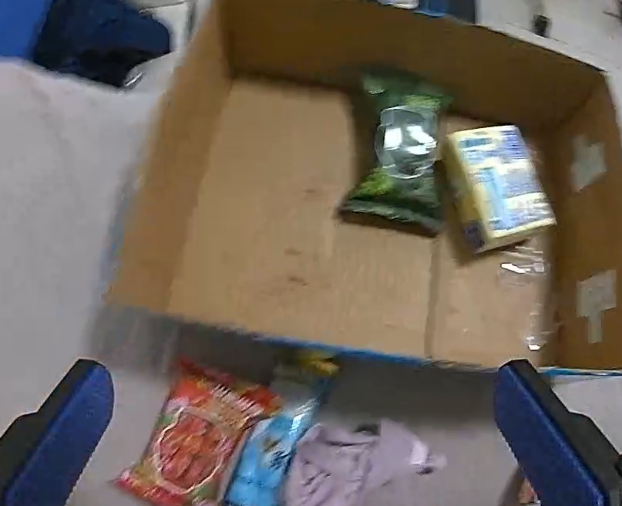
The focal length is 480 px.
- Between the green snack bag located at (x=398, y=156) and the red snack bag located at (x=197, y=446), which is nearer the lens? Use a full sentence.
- Looking at the red snack bag located at (x=197, y=446) and the green snack bag located at (x=398, y=156), what sits nearer the lens is the red snack bag.
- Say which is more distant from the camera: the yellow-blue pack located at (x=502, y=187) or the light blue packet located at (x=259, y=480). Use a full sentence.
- Measured from the camera, the farther of the yellow-blue pack located at (x=502, y=187) and the light blue packet located at (x=259, y=480) is the yellow-blue pack.
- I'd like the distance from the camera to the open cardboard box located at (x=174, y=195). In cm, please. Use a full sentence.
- Looking through the camera, the open cardboard box located at (x=174, y=195) is about 31.9 cm away.
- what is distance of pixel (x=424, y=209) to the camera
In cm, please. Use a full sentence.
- The depth of pixel (x=424, y=209) is 35.8 cm.
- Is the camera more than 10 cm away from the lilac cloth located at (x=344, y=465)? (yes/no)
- Yes.
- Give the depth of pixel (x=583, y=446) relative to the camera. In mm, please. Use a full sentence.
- The range from the camera to pixel (x=583, y=446) is 75 mm.
